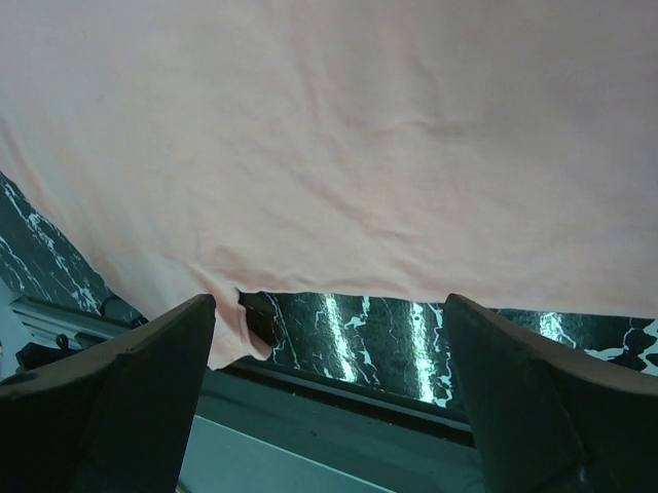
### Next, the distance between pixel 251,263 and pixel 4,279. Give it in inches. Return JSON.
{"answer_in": 22.6}

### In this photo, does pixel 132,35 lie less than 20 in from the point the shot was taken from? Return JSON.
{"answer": true}

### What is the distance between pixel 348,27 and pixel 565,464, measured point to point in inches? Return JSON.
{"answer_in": 7.8}

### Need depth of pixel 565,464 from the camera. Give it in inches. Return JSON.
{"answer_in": 2.9}

